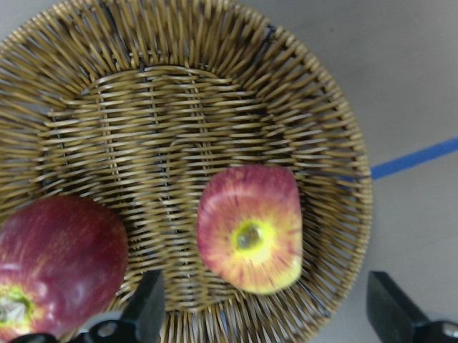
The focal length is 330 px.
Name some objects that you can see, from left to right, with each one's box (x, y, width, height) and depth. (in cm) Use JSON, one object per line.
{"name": "brown wicker basket", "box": [0, 0, 372, 343], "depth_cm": 21.9}
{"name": "red apple", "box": [0, 196, 128, 145], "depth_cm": 17.7}
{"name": "red apple", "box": [197, 164, 105, 130], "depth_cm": 17.5}
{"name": "blue tape", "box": [371, 136, 87, 44], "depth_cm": 23.4}

